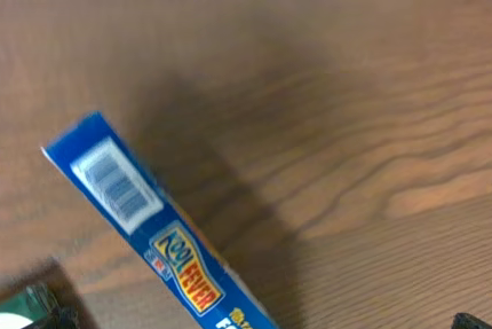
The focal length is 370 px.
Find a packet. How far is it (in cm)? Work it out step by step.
Position in the image: (89, 155)
Opposite edges: (176, 296), (220, 259)
Apparent span = sqrt((220 - 176)**2 + (296 - 259)**2) = 57 px
Physical span ~ 2.3 cm
Depth = focal length * physical span / apparent span = 370 * 2.3 / 57 = 14.9 cm
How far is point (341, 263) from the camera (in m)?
0.258
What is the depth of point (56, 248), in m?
0.225
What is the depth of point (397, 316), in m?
0.260
